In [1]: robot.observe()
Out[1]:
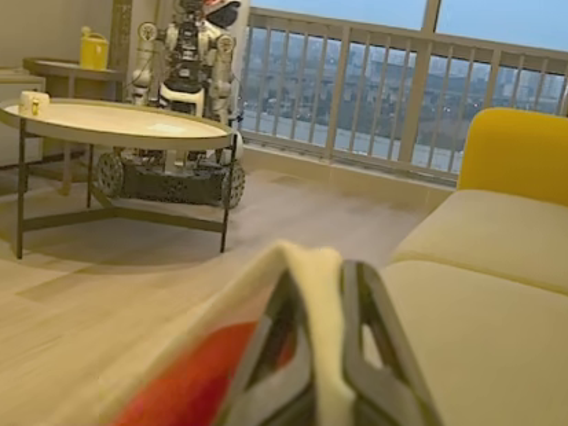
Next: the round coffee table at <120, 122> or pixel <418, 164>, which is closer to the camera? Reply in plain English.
Out of the round coffee table at <120, 122> and pixel <418, 164>, closest to the camera is the round coffee table at <120, 122>.

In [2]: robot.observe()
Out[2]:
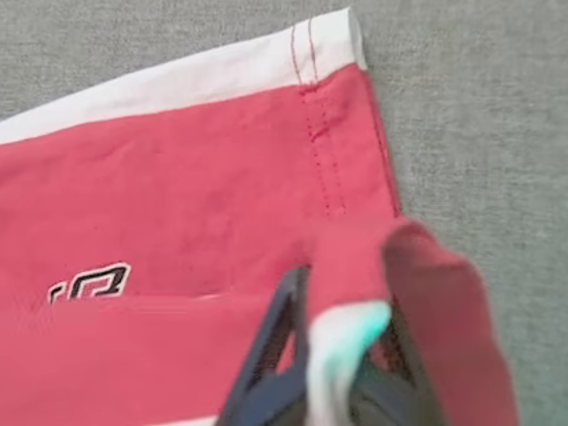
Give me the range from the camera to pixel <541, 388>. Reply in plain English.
The range from the camera to pixel <541, 388> is 0.17 metres.

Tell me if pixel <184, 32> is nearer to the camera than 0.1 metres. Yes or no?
no

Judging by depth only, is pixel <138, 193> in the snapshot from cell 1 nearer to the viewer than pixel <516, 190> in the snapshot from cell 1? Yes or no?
no

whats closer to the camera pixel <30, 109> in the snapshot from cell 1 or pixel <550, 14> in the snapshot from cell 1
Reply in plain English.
Between pixel <30, 109> in the snapshot from cell 1 and pixel <550, 14> in the snapshot from cell 1, the lens is nearest to pixel <30, 109> in the snapshot from cell 1.

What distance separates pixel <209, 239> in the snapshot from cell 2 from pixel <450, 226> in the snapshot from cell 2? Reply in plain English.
The estimated distance from pixel <450, 226> in the snapshot from cell 2 to pixel <209, 239> in the snapshot from cell 2 is 0.07 metres.

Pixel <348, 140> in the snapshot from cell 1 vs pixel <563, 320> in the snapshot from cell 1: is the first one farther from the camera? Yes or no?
yes

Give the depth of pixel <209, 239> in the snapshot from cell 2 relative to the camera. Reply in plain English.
From where the picture was taken, pixel <209, 239> in the snapshot from cell 2 is about 0.18 metres away.

